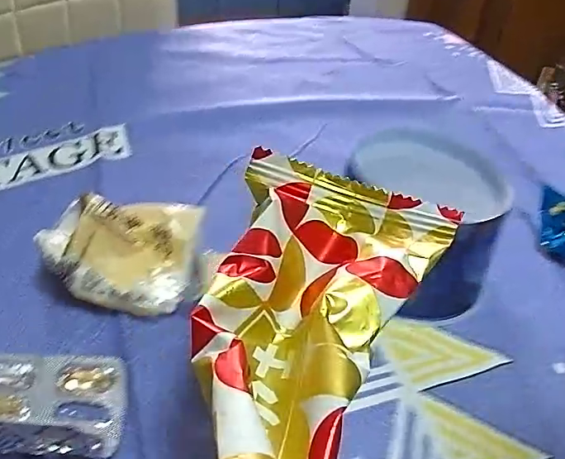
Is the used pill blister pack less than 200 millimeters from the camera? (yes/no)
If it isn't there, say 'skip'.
Yes
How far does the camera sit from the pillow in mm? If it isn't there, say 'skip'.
skip
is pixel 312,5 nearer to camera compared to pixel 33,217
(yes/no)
No
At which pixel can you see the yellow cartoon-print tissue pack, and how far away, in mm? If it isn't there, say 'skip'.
skip
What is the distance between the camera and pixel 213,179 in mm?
278
